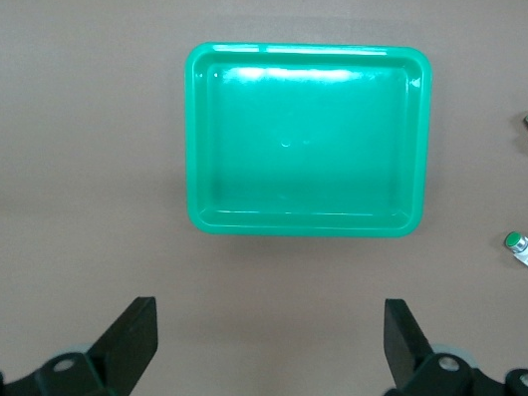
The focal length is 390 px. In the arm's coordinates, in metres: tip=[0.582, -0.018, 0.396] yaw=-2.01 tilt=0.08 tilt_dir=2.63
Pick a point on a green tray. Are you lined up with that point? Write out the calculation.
Green tray: at (307, 154)
Where the gripper would land: (290, 158)
Gap right in the image ≈ 0.024 m
Gap up in the image ≈ 0.006 m
Image right, in the arm's axes = (cos(yaw), sin(yaw)) = (cos(-2.01), sin(-2.01)) = (-0.425, -0.905)
Image up, in the arm's axes = (-sin(yaw), cos(yaw)) = (0.905, -0.425)
Move = gap right · image right + gap up · image up = 0.024 · (-0.425, -0.905) + 0.006 · (0.905, -0.425) = (-0.005, -0.024) m
Goal = tip + move = (0.582, -0.018) + (-0.005, -0.024) = (0.577, -0.042) m
Length of the move = √((-0.005)² + (-0.024)²) = 0.025 m
Lined up (within 0.02 m)? 0.025 ≥ 0.02, so no
